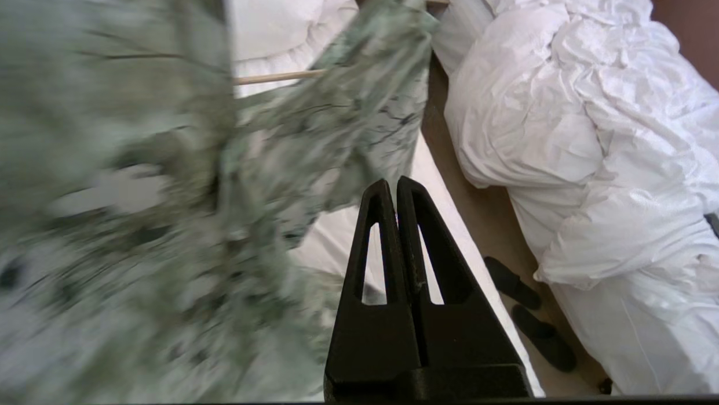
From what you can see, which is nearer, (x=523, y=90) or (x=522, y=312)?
(x=523, y=90)

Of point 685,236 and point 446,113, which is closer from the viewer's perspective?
point 685,236

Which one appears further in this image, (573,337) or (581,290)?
(573,337)

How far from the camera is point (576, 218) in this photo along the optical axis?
935 mm

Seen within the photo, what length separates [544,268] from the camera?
1019 millimetres

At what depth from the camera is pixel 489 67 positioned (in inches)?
47.95

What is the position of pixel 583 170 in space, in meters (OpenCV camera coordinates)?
(0.604, -0.087, 1.012)

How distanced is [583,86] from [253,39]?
926 millimetres

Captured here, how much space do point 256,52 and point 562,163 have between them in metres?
0.854

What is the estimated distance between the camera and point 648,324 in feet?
2.925

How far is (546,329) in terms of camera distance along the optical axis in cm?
132.4

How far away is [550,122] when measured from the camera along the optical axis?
1.087 m

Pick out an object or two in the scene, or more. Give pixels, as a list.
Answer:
- hanger [279, 77]

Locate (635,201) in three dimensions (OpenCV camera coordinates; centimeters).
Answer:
(64.7, -0.2, 87.4)

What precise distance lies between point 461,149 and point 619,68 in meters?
0.521

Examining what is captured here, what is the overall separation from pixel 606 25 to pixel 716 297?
3.124 ft

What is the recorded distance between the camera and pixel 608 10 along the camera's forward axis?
1.347 meters

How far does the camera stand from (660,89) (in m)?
1.119
